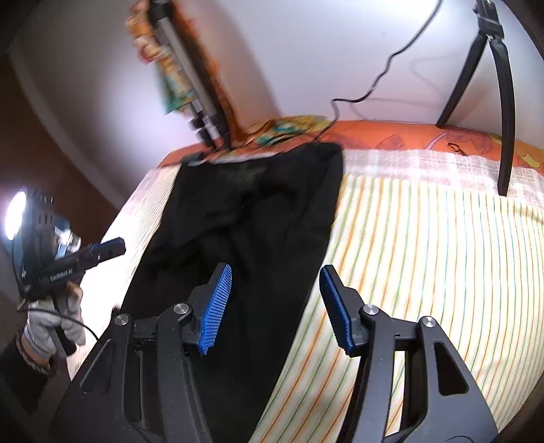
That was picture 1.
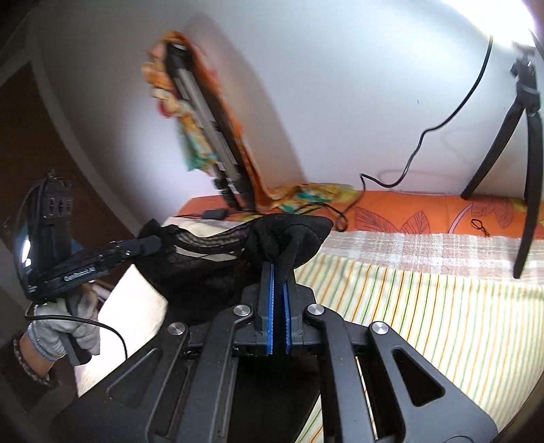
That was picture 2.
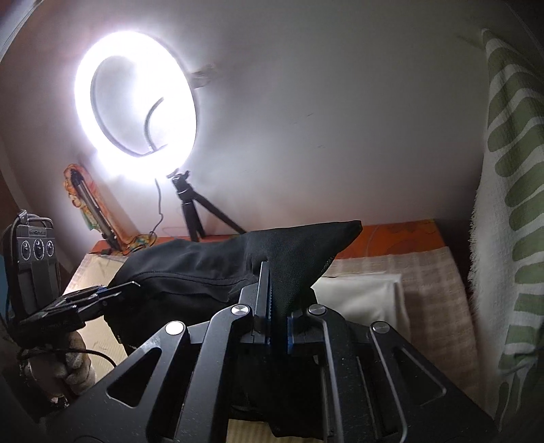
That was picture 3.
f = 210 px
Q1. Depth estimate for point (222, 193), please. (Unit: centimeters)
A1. 43.1 cm

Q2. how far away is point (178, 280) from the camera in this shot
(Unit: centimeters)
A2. 18.3 cm

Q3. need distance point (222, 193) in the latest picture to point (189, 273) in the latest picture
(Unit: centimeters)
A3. 26.8 cm

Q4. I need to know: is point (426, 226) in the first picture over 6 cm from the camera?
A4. yes

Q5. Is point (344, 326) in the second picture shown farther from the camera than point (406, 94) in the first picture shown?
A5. no

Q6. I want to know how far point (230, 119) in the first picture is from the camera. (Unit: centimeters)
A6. 31.7 cm

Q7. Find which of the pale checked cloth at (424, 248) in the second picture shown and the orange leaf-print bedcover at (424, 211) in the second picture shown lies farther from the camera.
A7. the orange leaf-print bedcover

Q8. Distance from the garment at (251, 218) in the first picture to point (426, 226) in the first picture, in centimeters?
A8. 16.7 cm

